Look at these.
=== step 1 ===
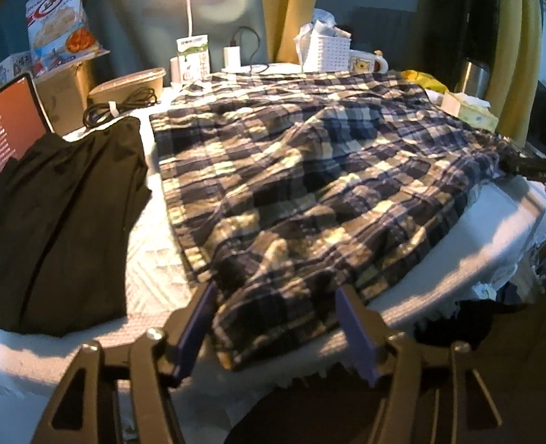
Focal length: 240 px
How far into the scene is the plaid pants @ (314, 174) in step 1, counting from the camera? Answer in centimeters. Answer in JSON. {"result_cm": 18.3}
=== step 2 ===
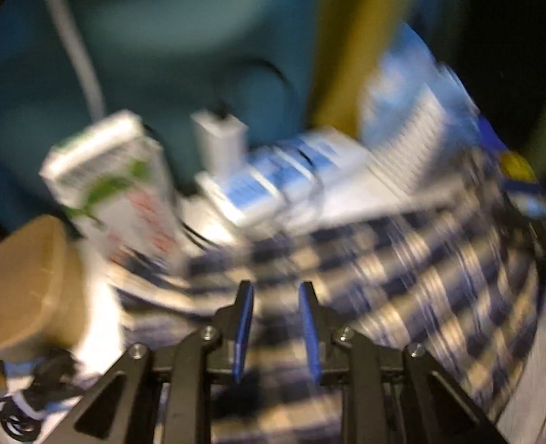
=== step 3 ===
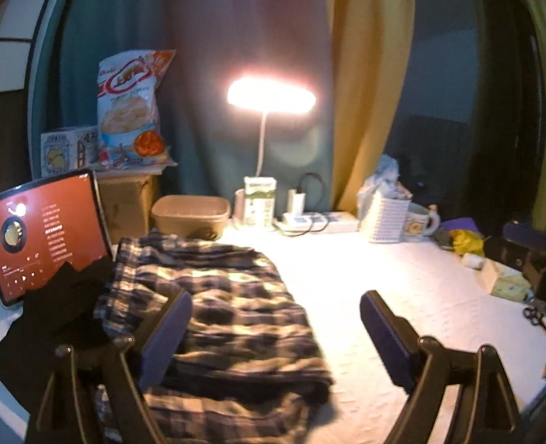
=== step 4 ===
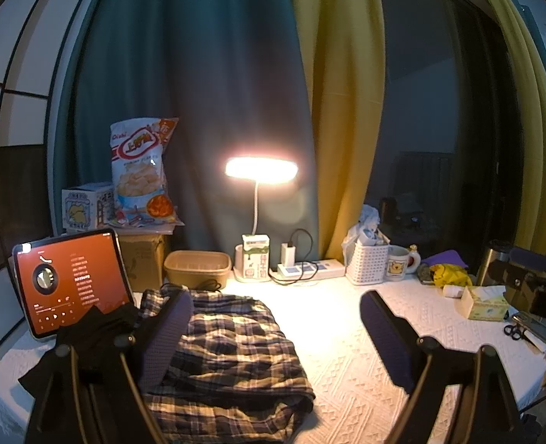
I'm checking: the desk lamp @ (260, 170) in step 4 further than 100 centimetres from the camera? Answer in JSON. {"result": false}
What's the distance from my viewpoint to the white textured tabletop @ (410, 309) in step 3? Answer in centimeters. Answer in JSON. {"result_cm": 33.1}
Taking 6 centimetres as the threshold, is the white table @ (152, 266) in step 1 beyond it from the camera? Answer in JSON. {"result": true}
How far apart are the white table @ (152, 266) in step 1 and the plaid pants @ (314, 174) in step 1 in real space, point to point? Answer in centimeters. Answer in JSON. {"result_cm": 13.6}
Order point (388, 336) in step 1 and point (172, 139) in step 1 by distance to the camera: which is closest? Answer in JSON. {"result": "point (388, 336) in step 1"}
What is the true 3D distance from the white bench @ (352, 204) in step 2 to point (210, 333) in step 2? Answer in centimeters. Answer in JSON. {"result_cm": 19.4}
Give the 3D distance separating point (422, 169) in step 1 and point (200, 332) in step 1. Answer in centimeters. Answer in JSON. {"result_cm": 21.7}
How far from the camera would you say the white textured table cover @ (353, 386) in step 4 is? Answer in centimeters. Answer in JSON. {"result_cm": 28.4}
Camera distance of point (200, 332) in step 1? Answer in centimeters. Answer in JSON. {"result_cm": 8.6}
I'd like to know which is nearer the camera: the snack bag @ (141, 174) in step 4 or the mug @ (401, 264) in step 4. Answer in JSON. {"result": "snack bag"}
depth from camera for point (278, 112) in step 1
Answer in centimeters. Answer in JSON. {"result_cm": 24.3}
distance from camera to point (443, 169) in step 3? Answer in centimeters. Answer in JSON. {"result_cm": 80.0}
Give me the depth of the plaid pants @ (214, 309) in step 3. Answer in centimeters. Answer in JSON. {"result_cm": 23.2}
